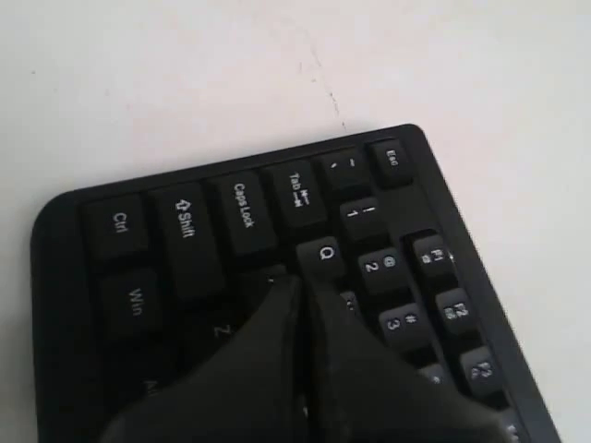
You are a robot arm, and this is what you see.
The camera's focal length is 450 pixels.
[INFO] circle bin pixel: no circle bin visible
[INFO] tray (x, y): no tray visible
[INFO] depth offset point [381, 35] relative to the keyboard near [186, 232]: 0.080 meters
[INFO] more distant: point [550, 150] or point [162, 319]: point [550, 150]
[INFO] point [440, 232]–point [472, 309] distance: 0.028 meters
